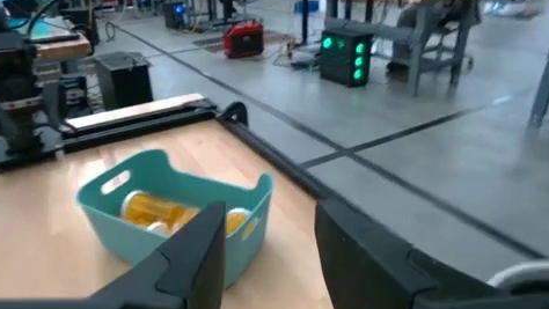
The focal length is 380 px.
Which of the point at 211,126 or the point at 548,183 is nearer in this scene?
the point at 211,126

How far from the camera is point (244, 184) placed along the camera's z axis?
1.831 ft

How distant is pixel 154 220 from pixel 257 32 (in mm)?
4311

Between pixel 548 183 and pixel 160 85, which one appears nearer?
pixel 548 183

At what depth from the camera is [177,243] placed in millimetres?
76

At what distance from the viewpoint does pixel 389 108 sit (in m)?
2.990

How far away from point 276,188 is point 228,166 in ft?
0.332

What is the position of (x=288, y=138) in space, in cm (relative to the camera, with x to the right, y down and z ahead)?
(9.1, -11.0, 255.7)

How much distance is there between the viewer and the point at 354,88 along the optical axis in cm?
341.4

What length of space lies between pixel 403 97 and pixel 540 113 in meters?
0.915

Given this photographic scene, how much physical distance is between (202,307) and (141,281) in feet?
0.048

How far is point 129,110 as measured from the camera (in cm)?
84.1

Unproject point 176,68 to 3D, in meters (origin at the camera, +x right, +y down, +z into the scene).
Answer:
(-1.079, -0.941, 4.042)

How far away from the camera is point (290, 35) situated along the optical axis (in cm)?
484.8

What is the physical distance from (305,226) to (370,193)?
156.3cm

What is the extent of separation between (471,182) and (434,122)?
0.787m

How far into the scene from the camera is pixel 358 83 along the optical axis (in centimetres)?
353.1

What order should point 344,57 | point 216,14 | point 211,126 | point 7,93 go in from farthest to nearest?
1. point 216,14
2. point 344,57
3. point 211,126
4. point 7,93

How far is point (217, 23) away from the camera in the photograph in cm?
542.9

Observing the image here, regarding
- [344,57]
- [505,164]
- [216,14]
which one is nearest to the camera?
[505,164]

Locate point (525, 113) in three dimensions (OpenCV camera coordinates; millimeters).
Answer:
(1803, -293, 2852)

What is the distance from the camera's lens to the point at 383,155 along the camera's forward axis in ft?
7.650

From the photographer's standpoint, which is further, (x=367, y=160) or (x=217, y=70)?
(x=217, y=70)
